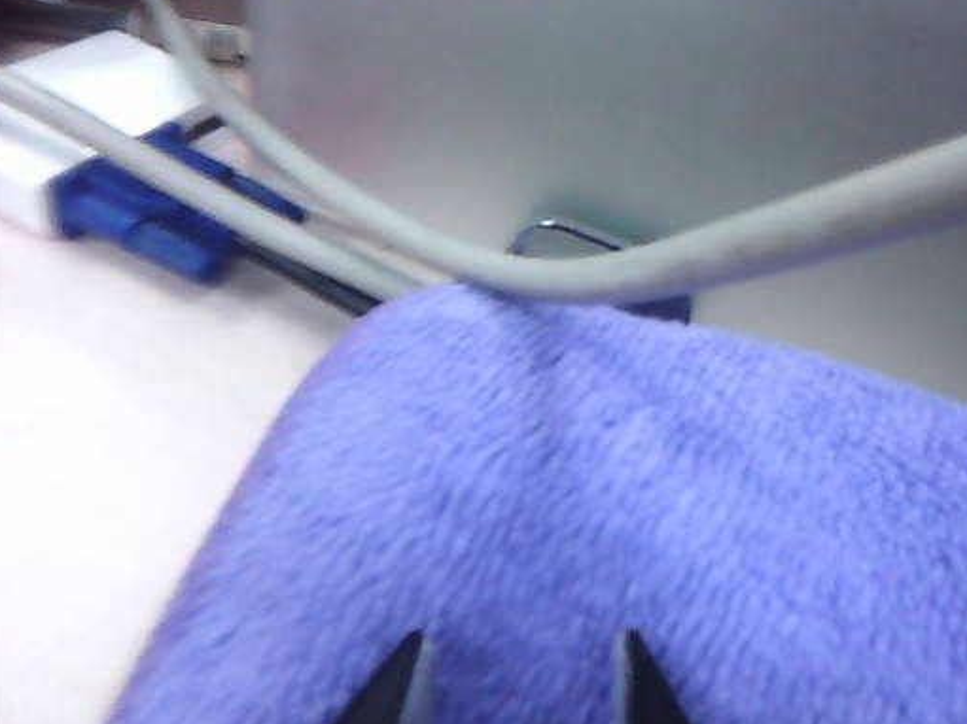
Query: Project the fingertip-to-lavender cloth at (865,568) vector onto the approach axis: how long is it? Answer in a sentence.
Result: Depth-wise, along the approach, the lavender cloth lies in front of the fingers by 1.0 cm.
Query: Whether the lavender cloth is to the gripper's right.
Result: Yes.
